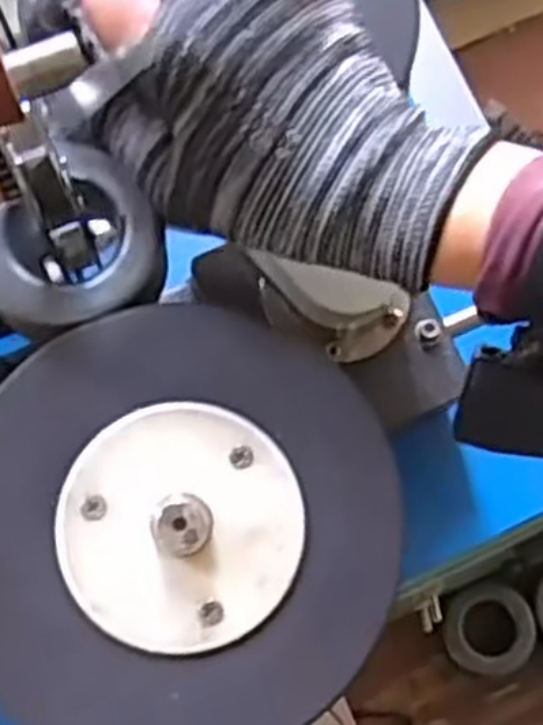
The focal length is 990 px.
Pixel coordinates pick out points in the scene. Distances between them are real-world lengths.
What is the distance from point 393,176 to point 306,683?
147 mm

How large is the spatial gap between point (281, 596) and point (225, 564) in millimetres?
19

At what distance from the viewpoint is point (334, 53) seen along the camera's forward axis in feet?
0.918

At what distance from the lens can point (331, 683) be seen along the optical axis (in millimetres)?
289

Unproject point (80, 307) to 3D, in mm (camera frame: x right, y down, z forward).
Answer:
(-58, -17, 305)

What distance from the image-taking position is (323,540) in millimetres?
294

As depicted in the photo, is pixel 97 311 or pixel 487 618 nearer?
pixel 97 311

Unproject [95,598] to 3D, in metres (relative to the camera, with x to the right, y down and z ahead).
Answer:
(-0.050, 0.067, 0.285)

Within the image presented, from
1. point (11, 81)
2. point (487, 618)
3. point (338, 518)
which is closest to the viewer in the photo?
point (11, 81)

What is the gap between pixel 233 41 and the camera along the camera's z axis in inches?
10.32

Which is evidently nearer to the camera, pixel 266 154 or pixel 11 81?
pixel 11 81

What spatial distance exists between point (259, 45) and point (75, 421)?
0.120m

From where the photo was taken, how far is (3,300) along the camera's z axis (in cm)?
30.5

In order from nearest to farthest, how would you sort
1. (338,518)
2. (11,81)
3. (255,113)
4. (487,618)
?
(11,81), (255,113), (338,518), (487,618)

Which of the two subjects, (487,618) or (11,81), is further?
(487,618)

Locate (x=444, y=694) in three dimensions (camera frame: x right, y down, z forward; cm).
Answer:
(11.7, 22.3, 66.8)

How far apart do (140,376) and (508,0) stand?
68.3cm

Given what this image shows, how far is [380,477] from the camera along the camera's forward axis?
0.981ft

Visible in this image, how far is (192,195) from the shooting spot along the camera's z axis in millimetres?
285

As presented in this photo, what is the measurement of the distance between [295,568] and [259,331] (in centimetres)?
7.2

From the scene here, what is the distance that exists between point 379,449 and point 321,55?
4.62 inches

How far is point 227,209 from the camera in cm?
28.4

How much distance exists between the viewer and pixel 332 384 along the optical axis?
0.302 metres
